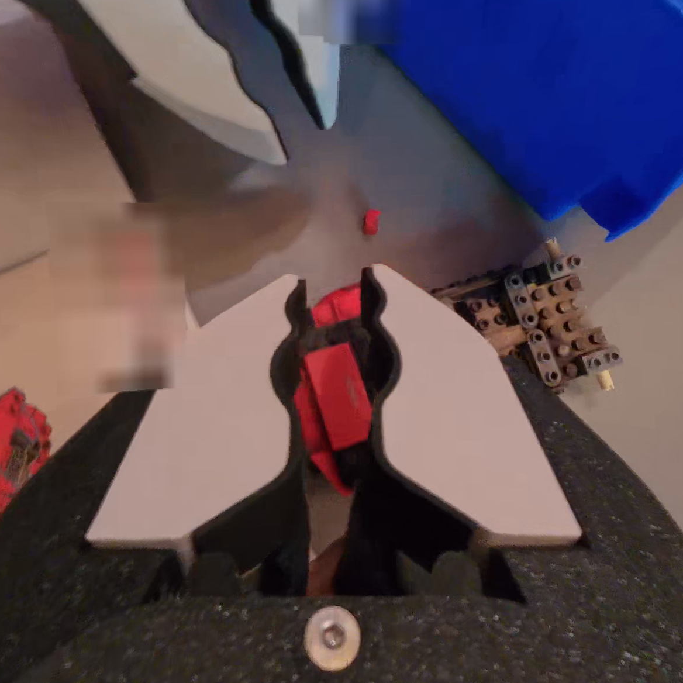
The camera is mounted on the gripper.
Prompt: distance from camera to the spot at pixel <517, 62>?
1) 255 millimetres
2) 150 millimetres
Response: 2)

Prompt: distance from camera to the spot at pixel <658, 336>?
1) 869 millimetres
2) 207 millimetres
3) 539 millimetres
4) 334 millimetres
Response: 2)

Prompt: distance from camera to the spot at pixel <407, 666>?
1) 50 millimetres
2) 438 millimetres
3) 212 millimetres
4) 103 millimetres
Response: 1)

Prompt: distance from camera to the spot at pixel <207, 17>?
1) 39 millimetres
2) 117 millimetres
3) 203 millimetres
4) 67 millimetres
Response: 3)

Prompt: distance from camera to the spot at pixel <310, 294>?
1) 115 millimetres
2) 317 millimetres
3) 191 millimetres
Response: 3)

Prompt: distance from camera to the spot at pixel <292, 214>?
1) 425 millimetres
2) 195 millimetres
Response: 2)

